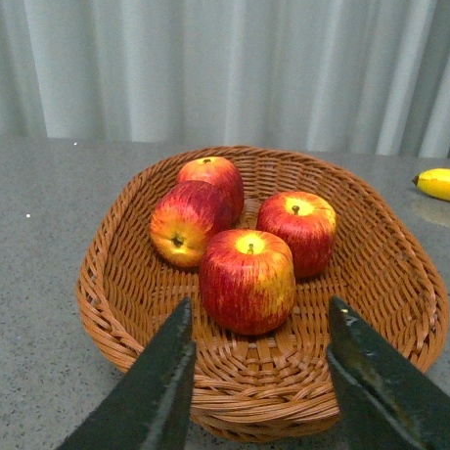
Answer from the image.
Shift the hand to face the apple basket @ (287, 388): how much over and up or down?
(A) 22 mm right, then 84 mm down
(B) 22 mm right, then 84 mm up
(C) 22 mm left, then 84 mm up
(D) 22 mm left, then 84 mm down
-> (A) 22 mm right, then 84 mm down
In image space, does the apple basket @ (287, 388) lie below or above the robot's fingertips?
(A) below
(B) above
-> (A) below
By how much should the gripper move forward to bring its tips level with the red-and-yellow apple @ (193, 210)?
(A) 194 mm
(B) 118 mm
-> (A) 194 mm
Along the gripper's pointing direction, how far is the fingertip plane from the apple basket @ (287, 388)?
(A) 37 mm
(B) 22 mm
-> (A) 37 mm
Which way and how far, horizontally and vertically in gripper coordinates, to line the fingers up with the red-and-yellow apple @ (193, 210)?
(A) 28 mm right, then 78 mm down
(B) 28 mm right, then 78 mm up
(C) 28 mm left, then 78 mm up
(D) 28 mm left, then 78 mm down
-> (D) 28 mm left, then 78 mm down
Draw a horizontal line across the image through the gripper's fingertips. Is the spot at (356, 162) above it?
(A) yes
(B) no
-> (A) yes
